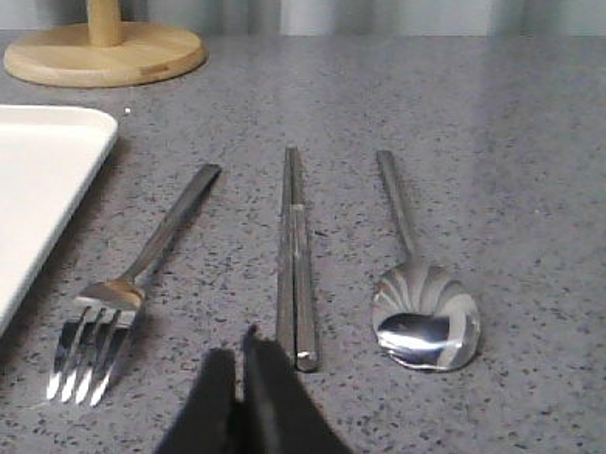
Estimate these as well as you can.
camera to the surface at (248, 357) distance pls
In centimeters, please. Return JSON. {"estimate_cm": 10.9}
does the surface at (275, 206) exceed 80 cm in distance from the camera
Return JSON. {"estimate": false}
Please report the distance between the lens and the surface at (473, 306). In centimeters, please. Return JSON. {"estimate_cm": 27.6}
